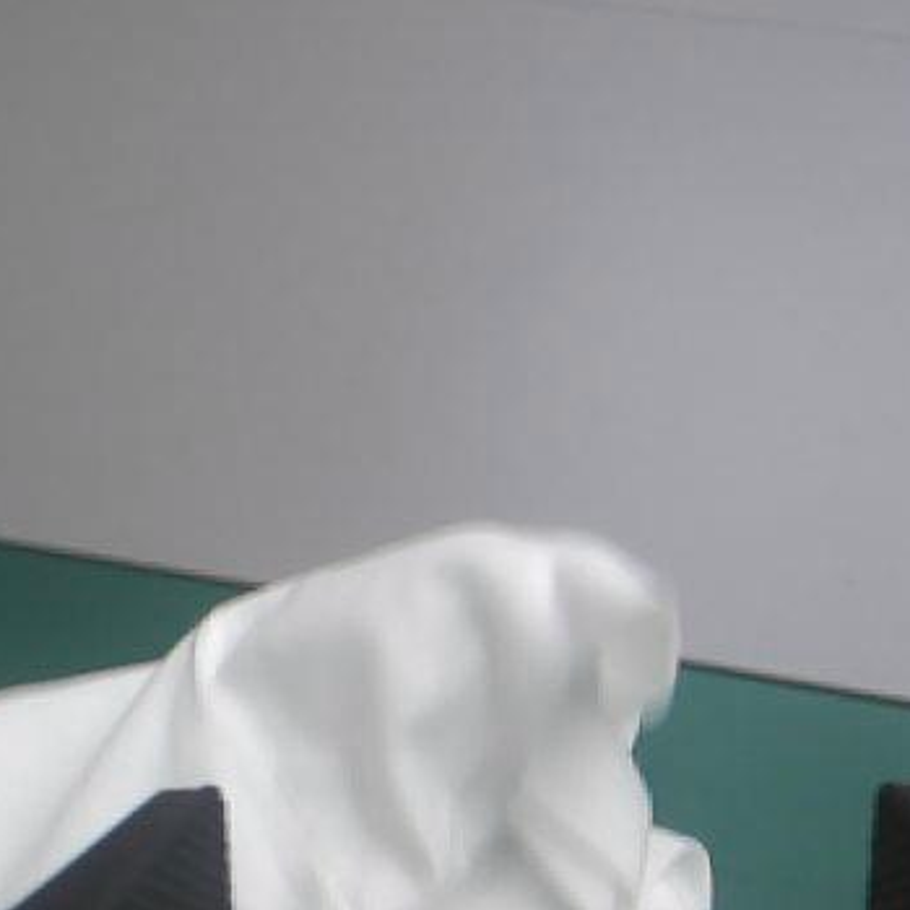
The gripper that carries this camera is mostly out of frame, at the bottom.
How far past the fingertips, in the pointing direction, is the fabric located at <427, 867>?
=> The fabric located at <427, 867> is 0.121 metres ahead.
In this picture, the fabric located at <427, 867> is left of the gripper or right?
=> Going by the photo, left.
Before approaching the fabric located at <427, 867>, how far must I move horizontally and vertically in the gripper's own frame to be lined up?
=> It's 0.022 metres left and 0.084 metres down in the gripper's frame.
